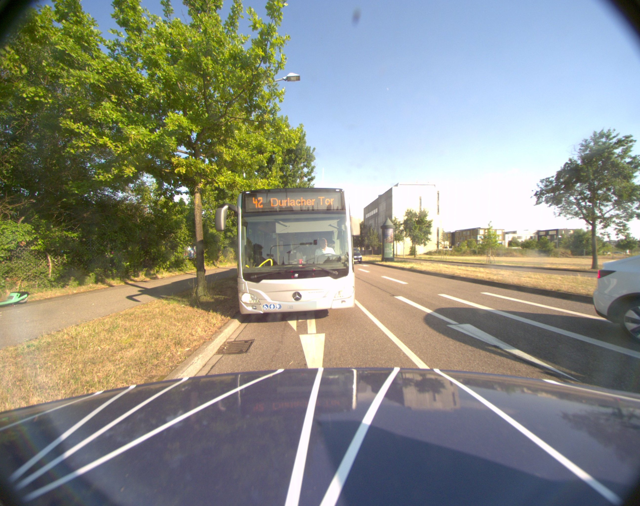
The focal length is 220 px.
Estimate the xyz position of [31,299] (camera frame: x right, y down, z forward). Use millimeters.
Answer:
(-8325, 1255, 6458)

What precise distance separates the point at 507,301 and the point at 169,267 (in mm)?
15628

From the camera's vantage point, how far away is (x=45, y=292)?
22.9ft

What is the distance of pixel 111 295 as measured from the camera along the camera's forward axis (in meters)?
7.86

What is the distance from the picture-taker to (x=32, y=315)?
5399 millimetres

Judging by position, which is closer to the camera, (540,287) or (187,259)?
(540,287)

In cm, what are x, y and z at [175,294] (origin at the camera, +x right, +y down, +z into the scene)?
(-538, 144, 828)

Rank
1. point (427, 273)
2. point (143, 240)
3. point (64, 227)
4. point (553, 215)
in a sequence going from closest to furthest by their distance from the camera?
point (64, 227)
point (143, 240)
point (427, 273)
point (553, 215)

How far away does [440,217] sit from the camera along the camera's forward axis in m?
78.1

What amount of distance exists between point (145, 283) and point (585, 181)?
31.8 metres

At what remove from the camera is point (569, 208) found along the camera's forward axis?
1937 centimetres

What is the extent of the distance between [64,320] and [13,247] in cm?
323

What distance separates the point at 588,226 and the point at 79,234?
33561 mm

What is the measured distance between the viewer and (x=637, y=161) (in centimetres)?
1597

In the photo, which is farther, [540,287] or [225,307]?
[540,287]

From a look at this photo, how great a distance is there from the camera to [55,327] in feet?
15.2

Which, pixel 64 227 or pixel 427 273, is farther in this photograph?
pixel 427 273

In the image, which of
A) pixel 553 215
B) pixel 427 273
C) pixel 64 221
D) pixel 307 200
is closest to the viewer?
pixel 307 200

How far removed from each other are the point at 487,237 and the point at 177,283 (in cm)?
3263

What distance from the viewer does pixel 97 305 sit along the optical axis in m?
6.59

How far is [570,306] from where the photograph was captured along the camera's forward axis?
6185mm

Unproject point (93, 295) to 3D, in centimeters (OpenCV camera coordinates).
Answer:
(-789, 137, 778)

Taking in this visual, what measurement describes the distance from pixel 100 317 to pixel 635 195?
94.5 ft
